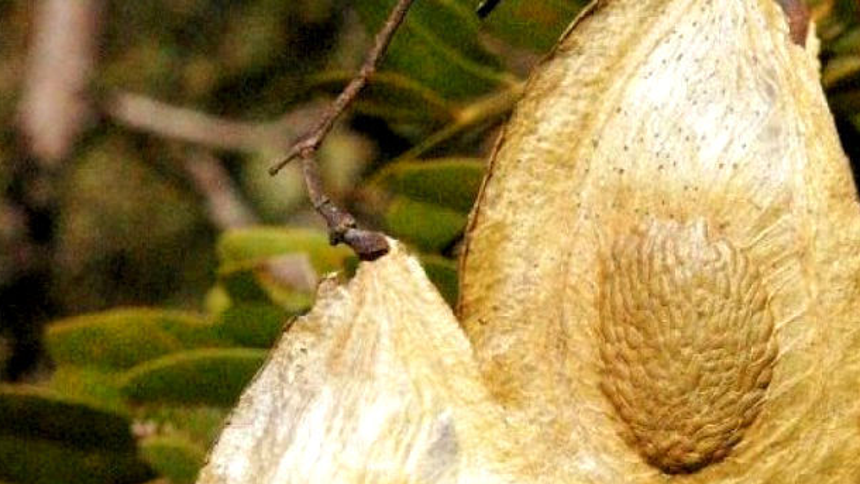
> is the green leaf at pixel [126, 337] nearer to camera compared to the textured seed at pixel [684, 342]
No
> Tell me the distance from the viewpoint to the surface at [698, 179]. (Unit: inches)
7.7 inches
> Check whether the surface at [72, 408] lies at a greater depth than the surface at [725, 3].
Yes
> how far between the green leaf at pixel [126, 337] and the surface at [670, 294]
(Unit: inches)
3.0 inches
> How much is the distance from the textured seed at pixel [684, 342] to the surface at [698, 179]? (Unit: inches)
0.5 inches
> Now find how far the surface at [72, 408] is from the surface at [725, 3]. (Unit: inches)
3.3 inches
